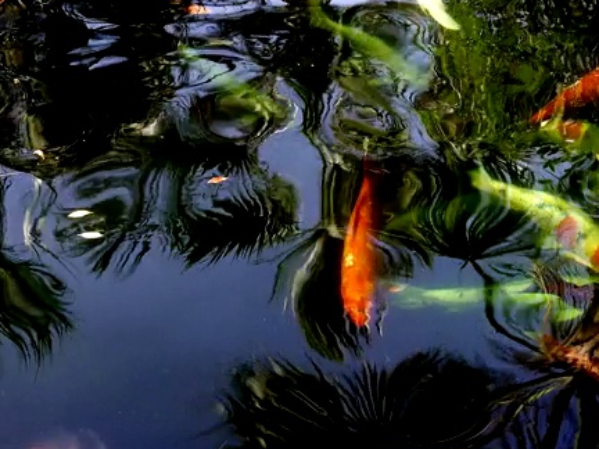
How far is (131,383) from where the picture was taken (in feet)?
5.45

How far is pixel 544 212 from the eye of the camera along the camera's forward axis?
6.59ft

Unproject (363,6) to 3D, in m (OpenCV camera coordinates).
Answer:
(0.29, -0.97, 3.13)

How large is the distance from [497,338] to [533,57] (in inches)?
56.3

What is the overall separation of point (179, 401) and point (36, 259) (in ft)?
2.11

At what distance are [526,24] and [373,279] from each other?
5.34 ft

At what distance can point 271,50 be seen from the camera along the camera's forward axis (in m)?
2.85

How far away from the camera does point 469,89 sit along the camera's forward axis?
256 centimetres

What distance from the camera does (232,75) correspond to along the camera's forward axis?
8.86 feet

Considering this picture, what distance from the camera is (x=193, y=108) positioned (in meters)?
2.52

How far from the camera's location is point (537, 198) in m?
2.06

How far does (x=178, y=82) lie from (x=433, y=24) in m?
1.10

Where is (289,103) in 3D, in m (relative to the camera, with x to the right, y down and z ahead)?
(-0.04, -0.43, 2.54)

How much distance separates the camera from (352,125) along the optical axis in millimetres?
2423

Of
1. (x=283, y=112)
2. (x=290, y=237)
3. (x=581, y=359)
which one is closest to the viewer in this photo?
(x=581, y=359)

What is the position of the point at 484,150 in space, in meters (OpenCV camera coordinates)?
(0.60, -0.24, 2.28)

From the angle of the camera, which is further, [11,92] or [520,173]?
[11,92]

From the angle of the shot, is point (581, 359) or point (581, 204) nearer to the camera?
point (581, 359)

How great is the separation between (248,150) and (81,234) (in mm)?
601

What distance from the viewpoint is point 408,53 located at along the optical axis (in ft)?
9.14

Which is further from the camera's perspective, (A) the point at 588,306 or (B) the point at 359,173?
(B) the point at 359,173

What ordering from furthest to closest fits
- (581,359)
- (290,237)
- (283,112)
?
(283,112) > (290,237) > (581,359)

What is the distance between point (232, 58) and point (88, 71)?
0.55m
